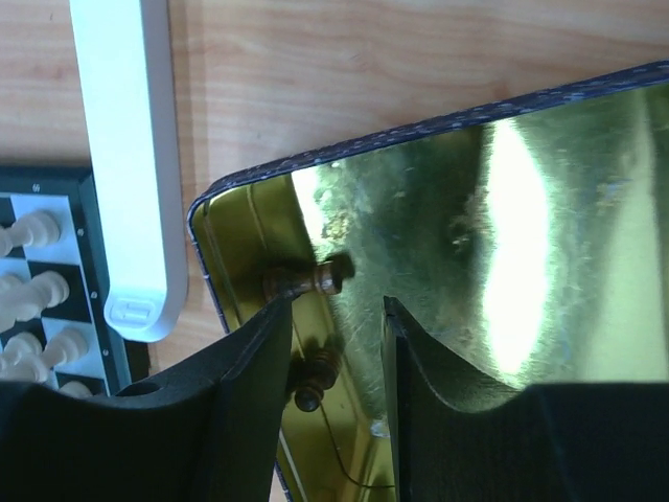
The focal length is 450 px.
Q: How far does the camera sit from the surface at [142, 268]?
A: Approx. 0.20 metres
Q: Nearer to camera: the surface at [15, 77], or the surface at [198, 398]?
A: The surface at [198, 398]
Q: Who is nearer to the camera, the surface at [217, 337] or the surface at [91, 134]?
A: The surface at [91, 134]
